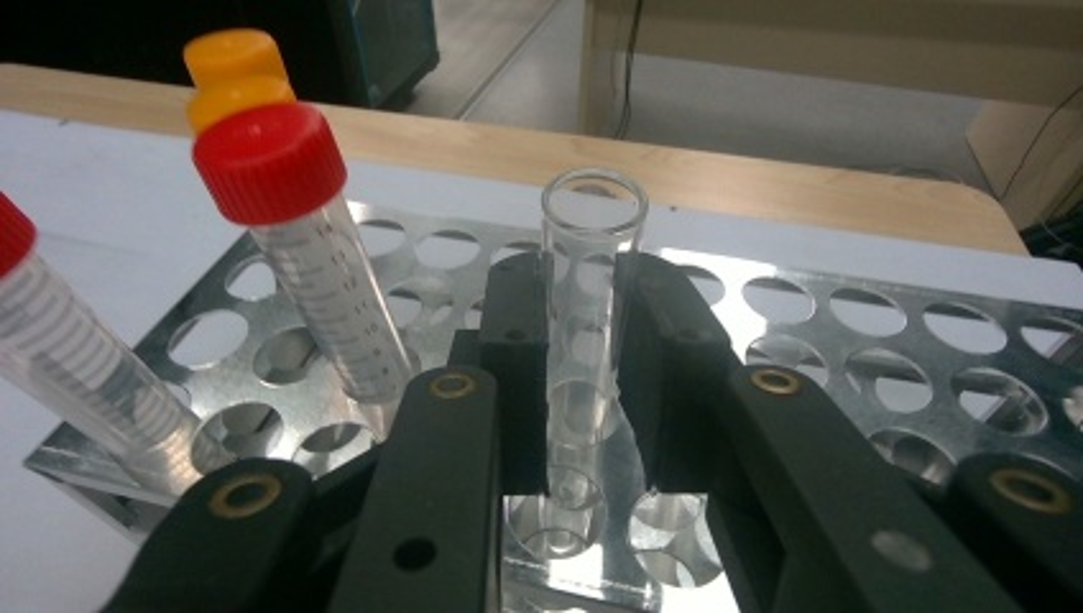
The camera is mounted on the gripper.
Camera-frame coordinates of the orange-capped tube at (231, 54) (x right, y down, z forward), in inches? [-2.9, -2.3, 5.1]
